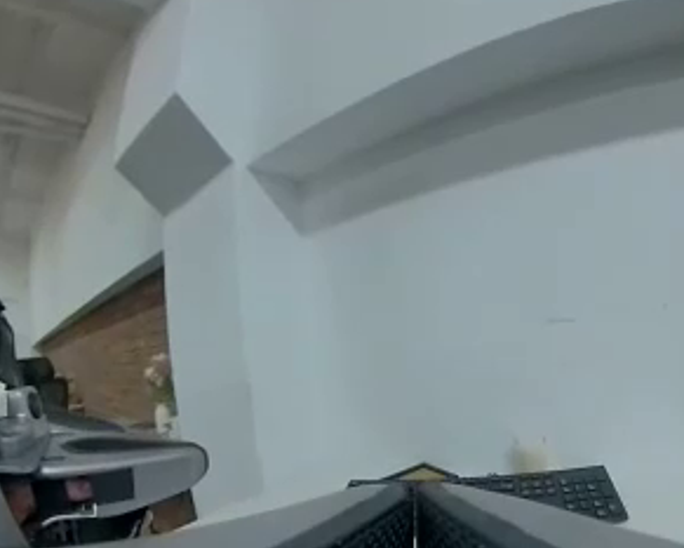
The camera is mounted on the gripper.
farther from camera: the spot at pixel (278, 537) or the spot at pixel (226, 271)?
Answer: The spot at pixel (226, 271).
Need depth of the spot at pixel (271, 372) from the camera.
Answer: 0.816 metres.
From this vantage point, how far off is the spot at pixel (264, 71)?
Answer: 0.873 metres.
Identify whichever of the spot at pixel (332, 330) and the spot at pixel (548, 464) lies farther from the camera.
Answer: The spot at pixel (332, 330).
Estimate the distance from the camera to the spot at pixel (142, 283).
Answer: 1.787 metres.
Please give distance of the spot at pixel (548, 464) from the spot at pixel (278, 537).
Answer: 0.631 metres.
